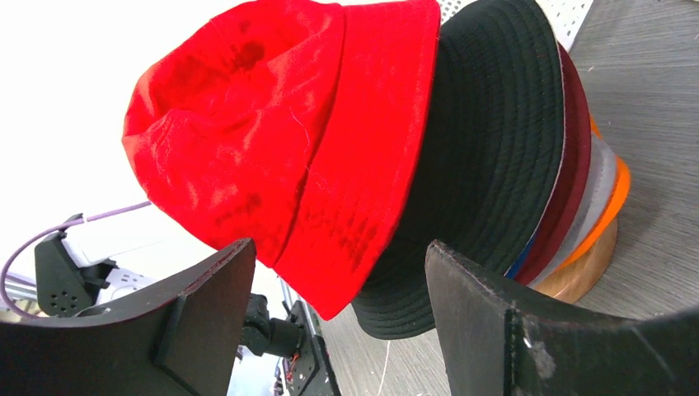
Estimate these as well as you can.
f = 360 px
For someone looking through this camera's viewfinder, is the wooden stand at (x=569, y=284) on their left or right?
=> right
If you stood beside the camera facing the same way as the lens, which side is the wooden stand at (x=569, y=284) on, left or right?
=> right
